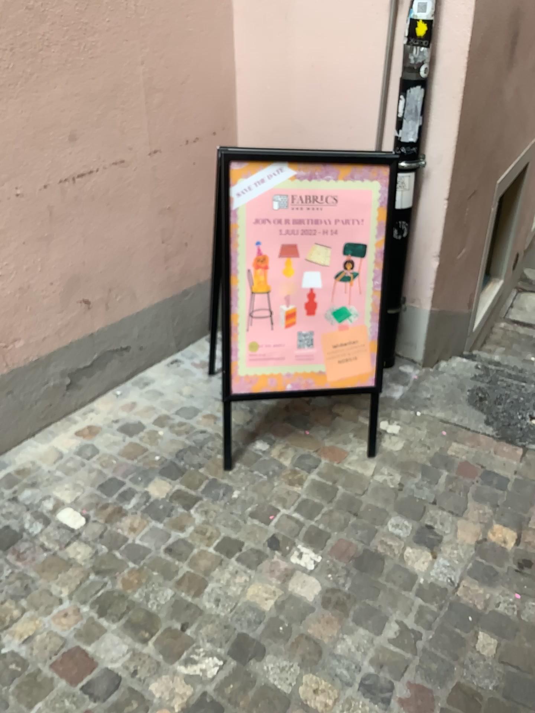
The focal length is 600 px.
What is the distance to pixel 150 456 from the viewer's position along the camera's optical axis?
2.31 m

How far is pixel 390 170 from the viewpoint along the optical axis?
242cm

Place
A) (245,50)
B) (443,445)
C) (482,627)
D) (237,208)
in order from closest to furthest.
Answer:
(482,627), (237,208), (443,445), (245,50)

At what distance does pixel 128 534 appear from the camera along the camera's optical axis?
6.39ft

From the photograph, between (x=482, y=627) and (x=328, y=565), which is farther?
(x=328, y=565)

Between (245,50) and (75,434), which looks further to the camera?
(245,50)

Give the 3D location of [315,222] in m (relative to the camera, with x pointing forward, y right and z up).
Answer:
(2.15, 0.17, 0.45)

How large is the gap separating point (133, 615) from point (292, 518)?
618 millimetres

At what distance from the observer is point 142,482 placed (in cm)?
218

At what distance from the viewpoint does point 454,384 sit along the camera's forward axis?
2.99 m

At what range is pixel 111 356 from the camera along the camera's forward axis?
104 inches

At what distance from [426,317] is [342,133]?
103 centimetres

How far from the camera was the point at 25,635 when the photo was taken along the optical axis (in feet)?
5.33

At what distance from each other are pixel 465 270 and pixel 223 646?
2.35 meters

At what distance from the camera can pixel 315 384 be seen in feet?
7.47

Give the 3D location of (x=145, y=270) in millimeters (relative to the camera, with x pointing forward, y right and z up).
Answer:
(2672, -540, 350)

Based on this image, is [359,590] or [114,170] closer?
[359,590]

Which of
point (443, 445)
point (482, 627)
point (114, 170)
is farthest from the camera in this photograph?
point (443, 445)

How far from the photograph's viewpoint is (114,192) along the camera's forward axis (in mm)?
2377

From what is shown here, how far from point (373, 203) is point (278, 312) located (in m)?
0.52

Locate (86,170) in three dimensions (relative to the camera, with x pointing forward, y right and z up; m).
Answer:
(2.23, -0.67, 0.66)

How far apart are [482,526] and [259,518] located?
0.78 m

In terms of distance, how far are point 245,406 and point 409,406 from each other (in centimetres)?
79
